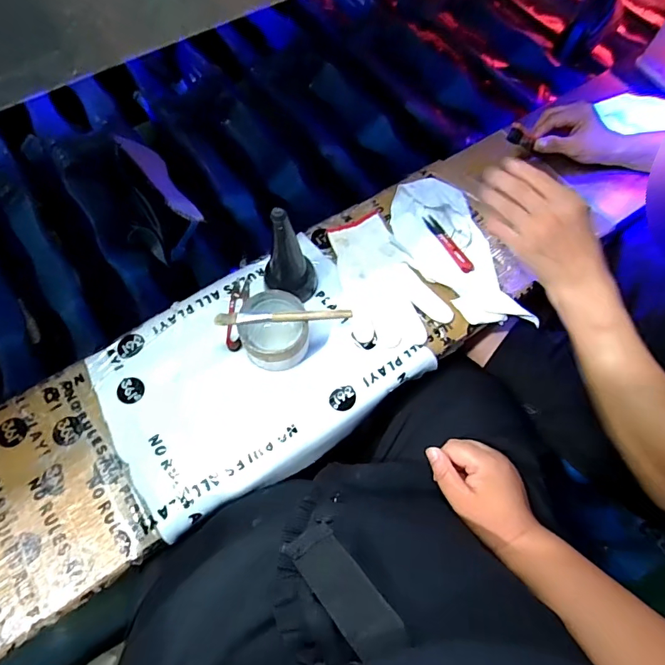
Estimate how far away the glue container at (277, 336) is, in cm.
54.6
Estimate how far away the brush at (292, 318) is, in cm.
51.9
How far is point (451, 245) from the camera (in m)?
0.630
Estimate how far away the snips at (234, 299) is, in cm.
58.3
